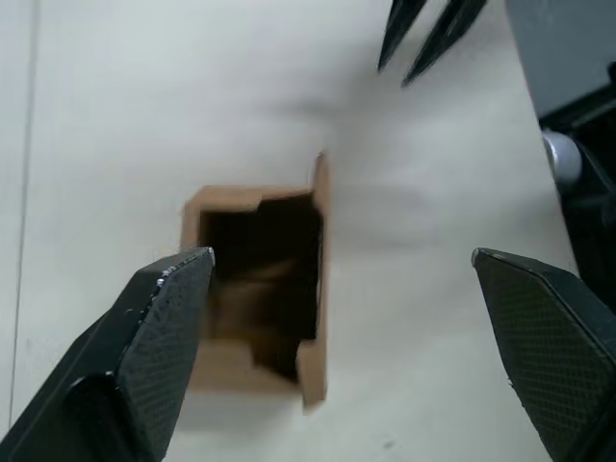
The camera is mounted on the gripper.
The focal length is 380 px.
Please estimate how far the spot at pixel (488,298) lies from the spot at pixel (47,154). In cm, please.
Somewhere around 26.7 centimeters.

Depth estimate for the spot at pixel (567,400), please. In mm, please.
The depth is 63 millimeters.

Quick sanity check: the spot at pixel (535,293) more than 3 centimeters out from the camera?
Yes

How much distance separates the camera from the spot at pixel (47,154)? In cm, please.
The camera is 24.2 centimeters from the spot at pixel (47,154).

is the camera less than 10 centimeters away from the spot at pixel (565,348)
Yes

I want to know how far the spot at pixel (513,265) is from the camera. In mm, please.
81 millimeters, roughly.

